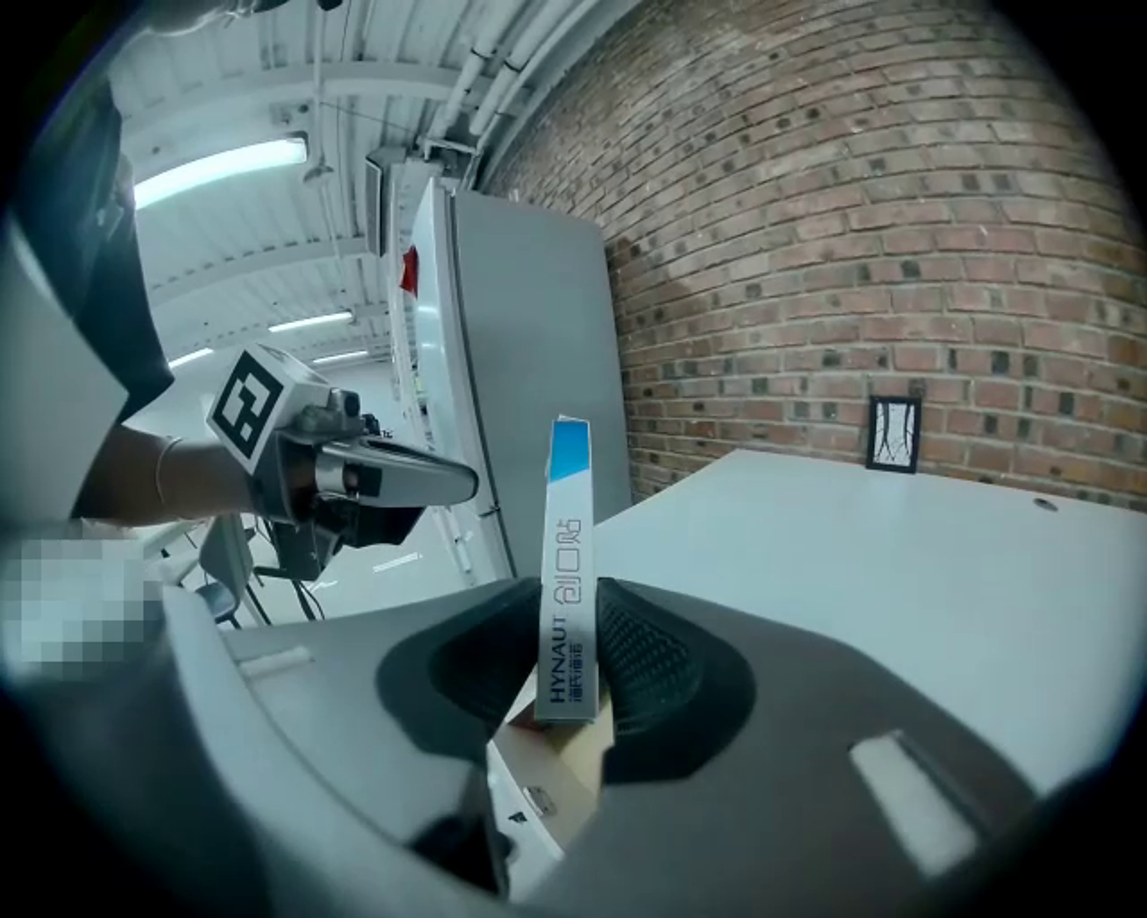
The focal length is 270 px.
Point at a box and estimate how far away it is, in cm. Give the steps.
Pixel: (569, 576)
Opposite edges: (542, 570), (594, 570)
Size in pixels = 594 - 542 = 52 px
Real size ≈ 2.1 cm
Distance from the camera = focal length × real size / size in pixels = 270 × 2.1 / 52 = 10.9 cm
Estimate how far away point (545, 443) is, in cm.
74.6
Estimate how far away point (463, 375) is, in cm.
59.1
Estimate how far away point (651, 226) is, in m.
0.69
